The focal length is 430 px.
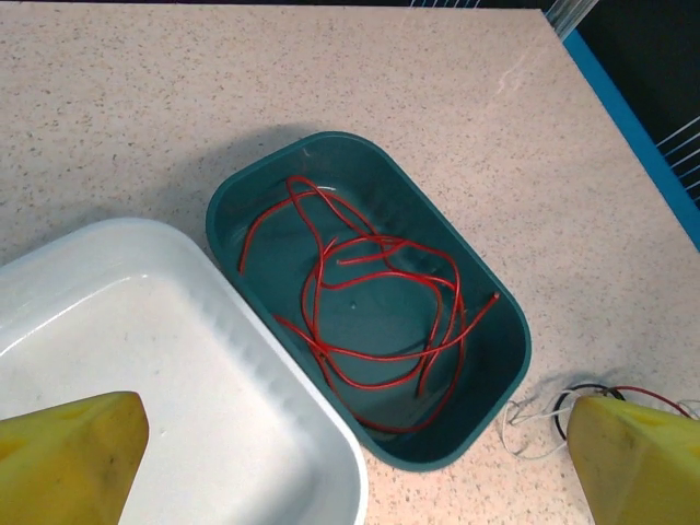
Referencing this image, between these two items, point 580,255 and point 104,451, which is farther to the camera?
point 580,255

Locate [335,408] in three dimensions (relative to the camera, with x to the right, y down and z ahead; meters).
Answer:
(-0.009, 0.089, 0.259)

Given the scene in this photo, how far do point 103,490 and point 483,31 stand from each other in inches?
25.77

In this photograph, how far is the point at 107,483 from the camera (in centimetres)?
8.1

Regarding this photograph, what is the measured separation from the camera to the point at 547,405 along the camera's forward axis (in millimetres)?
378

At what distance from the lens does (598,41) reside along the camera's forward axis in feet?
2.113

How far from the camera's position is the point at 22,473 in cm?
6.1

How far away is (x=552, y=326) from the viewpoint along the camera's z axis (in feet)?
1.359

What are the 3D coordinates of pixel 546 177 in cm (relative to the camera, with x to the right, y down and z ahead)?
(23.0, -9.9, 49.7)

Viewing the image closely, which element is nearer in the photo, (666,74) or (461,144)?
(461,144)

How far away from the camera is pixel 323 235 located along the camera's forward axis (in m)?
0.374

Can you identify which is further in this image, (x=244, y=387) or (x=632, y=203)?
(x=632, y=203)

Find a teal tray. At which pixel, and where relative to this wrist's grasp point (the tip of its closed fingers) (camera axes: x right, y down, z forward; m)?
[514, 328], offset (0.126, 0.017, 0.236)

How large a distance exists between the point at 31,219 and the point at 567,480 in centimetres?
47.3

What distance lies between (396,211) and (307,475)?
21.7 centimetres

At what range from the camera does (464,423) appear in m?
0.297

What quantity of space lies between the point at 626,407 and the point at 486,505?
11.74 inches

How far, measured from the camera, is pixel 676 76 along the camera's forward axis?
56.6 centimetres
